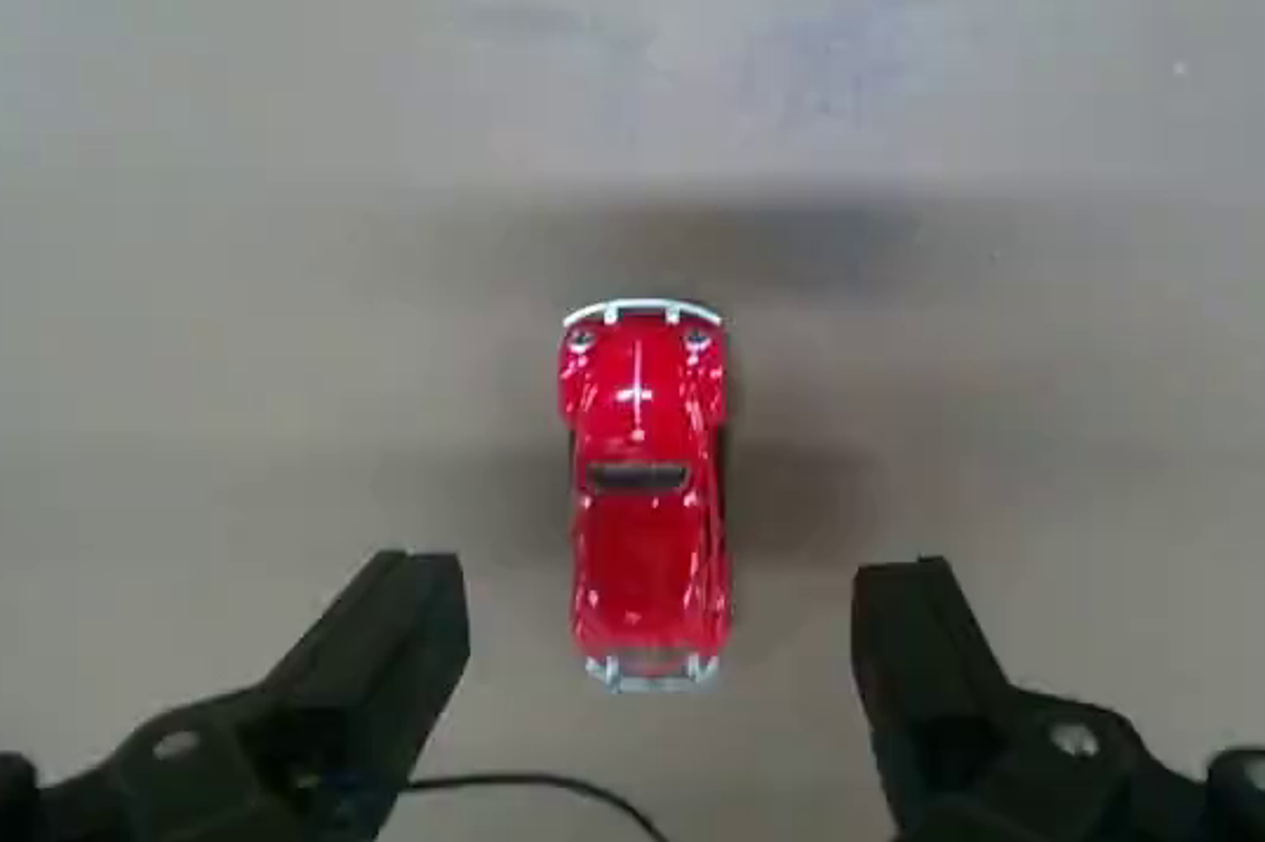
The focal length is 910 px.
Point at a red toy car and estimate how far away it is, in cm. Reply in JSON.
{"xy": [647, 497], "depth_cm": 23.7}
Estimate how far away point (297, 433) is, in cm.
26.9
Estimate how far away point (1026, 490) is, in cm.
26.6
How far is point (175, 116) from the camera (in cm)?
25.3
